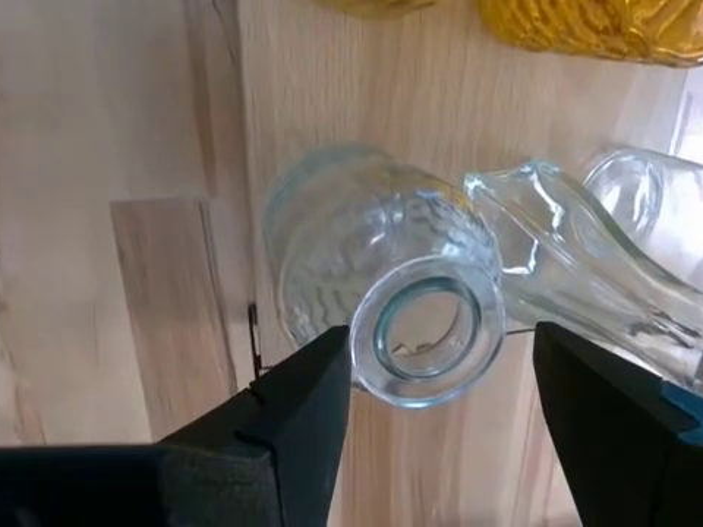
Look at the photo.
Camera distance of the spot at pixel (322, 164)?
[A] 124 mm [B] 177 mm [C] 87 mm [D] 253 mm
[B] 177 mm
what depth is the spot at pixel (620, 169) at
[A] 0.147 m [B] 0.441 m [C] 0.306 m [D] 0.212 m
[D] 0.212 m
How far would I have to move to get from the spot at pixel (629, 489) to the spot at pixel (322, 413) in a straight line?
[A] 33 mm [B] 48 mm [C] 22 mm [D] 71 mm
[B] 48 mm
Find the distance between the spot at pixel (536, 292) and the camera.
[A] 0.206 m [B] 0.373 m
[A] 0.206 m
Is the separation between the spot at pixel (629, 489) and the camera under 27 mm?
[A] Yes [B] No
[B] No
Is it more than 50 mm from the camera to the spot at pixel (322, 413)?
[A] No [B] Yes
[B] Yes
